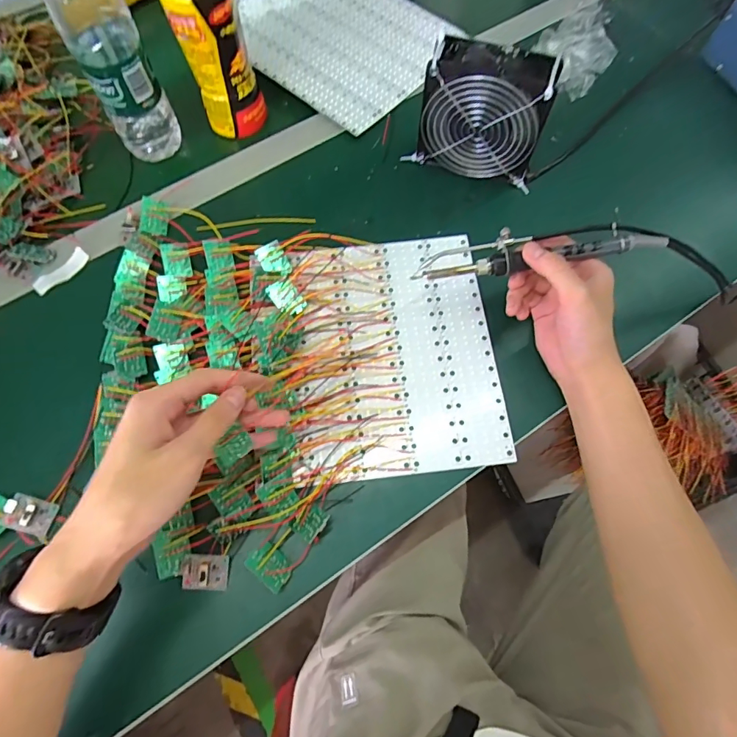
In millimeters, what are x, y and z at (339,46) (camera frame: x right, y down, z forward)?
(-38, -416, 589)

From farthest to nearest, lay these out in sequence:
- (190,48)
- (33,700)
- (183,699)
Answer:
1. (183,699)
2. (190,48)
3. (33,700)

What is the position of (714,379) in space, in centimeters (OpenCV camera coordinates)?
(83.4, 2.6, 109.8)

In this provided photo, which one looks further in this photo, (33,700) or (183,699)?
(183,699)

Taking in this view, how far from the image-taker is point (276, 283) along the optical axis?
1.463ft

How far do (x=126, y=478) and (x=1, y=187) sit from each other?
16.66 inches

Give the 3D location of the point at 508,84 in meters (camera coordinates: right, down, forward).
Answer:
(0.126, -0.256, 0.410)

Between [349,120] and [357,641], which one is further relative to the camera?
[349,120]

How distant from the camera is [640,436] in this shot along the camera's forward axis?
359 millimetres

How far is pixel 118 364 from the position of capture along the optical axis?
0.418m

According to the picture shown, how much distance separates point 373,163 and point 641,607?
488mm

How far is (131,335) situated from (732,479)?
4.414 feet

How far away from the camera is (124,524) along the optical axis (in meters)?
0.254

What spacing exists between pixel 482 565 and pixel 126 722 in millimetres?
858

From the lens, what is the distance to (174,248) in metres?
0.462

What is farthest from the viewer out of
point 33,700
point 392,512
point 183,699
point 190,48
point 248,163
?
point 183,699

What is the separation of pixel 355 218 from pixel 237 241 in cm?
12.8

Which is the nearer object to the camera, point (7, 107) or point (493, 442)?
point (493, 442)

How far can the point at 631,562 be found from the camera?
33.4 centimetres

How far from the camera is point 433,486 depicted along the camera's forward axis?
1.308 ft

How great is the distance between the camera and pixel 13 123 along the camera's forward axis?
1.703 feet

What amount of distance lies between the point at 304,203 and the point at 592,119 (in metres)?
0.351

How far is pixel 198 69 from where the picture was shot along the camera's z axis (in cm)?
48.0
